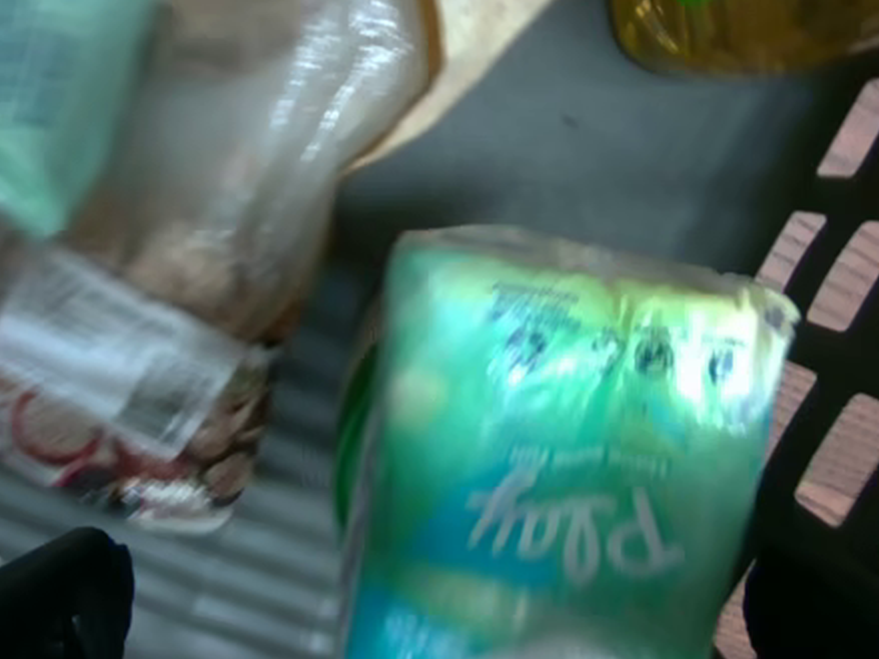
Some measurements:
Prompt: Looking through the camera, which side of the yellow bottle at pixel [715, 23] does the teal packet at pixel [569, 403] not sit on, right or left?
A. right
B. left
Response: A

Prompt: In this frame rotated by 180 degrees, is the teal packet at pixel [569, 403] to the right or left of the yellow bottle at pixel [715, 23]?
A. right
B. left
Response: A

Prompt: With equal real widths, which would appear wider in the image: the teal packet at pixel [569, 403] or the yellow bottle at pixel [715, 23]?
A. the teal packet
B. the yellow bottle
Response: A

